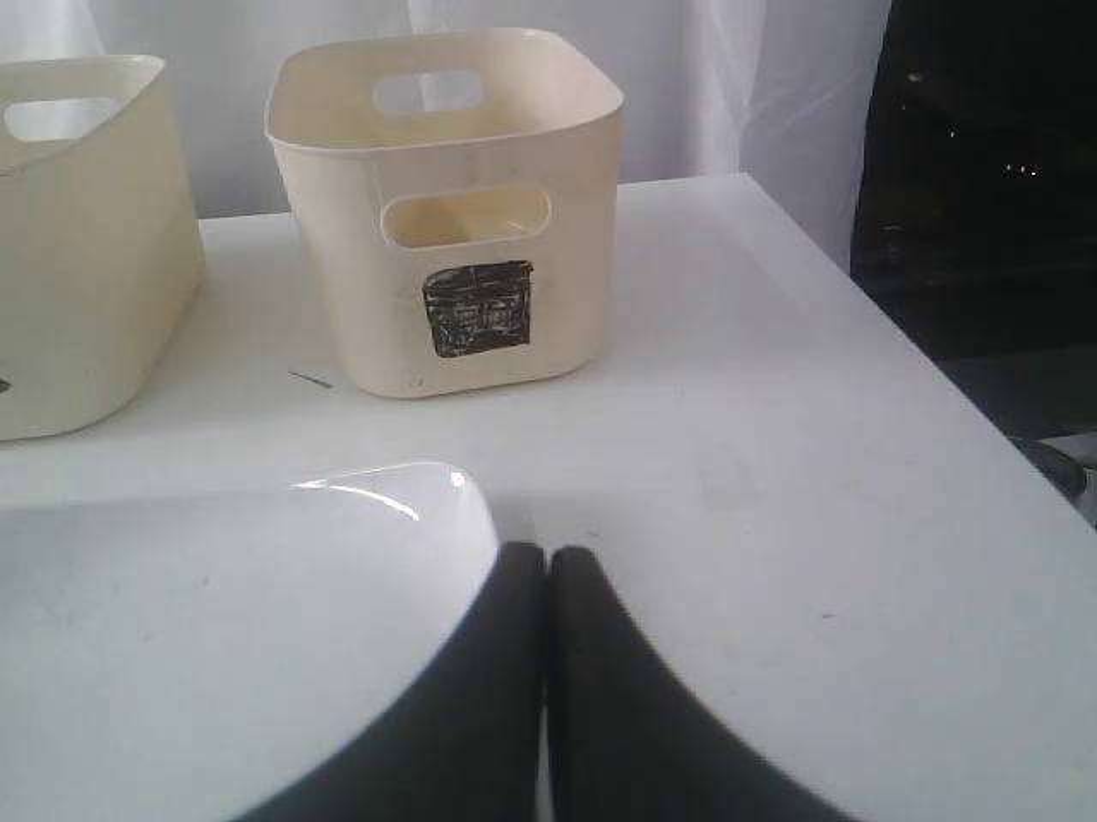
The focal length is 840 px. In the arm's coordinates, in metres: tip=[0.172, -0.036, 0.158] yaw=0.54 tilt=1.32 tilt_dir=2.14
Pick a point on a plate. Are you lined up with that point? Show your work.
Plate: pixel (225, 636)
Going straight down, the gripper lands: below the picture
Gap right in the picture ≈ -0.138 m
Gap up in the picture ≈ 0.133 m
Picture right, in the arm's axes = (cos(yaw), sin(yaw)) = (cos(0.54), sin(0.54)) = (0.858, 0.514)
Picture up, in the arm's axes = (-sin(yaw), cos(yaw)) = (-0.514, 0.858)
Move = gap right × picture right + gap up × picture up = -0.138 × (0.858, 0.514) + 0.133 × (-0.514, 0.858) = (-0.187, 0.043) m
New position = tip + move = (0.172, -0.036) + (-0.187, 0.043) = (-0.015, 0.007) m
Length of the move = √((-0.187)² + 0.043²) = 0.192 m
Lined up (within 0.02 m)? 0.192 ≥ 0.02, so no
